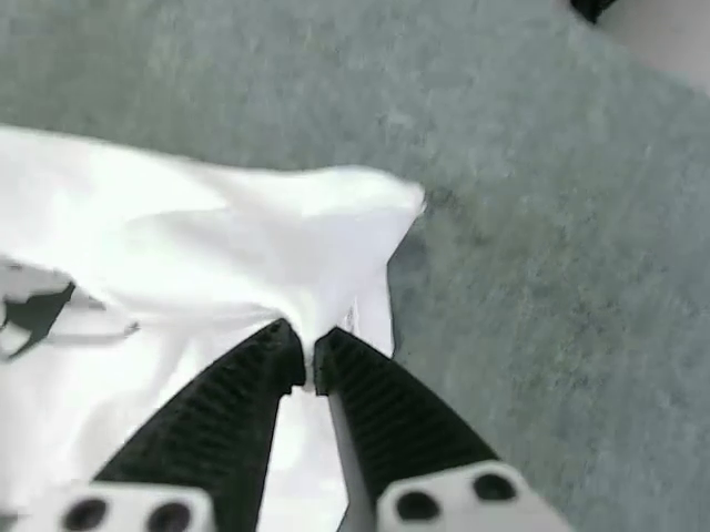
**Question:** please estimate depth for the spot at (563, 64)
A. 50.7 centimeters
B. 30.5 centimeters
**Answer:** B

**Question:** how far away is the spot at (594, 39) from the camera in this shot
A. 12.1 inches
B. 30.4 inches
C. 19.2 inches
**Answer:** A

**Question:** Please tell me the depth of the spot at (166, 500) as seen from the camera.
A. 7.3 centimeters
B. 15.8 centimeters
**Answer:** A

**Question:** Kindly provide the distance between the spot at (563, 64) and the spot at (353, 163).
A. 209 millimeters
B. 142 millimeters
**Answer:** B

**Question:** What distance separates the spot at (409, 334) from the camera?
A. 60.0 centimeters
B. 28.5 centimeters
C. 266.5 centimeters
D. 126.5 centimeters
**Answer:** B

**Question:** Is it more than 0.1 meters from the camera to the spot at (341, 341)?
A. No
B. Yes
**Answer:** B

